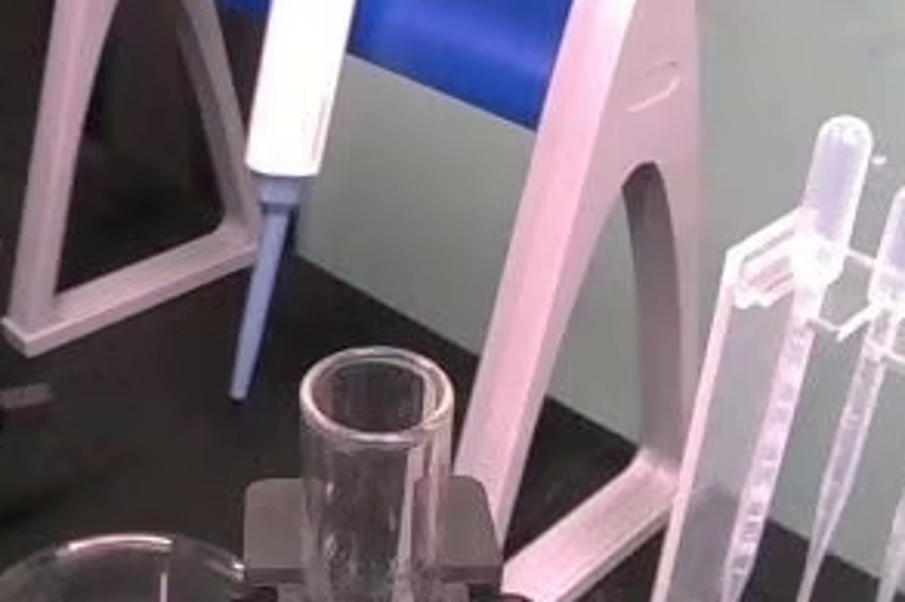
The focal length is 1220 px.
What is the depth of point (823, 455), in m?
0.830
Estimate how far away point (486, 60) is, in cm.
41.0
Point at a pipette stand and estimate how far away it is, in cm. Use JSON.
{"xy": [538, 13], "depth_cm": 39.5}
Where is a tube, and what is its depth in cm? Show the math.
Position in the image: (375, 399)
Edges: (304, 558), (437, 558)
Apparent span = 437 - 304 = 133 px
Real span ≈ 1.5 cm
Depth = focal length × real span / apparent span = 1220 × 1.5 / 133 = 13.8 cm
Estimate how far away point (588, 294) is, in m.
0.942
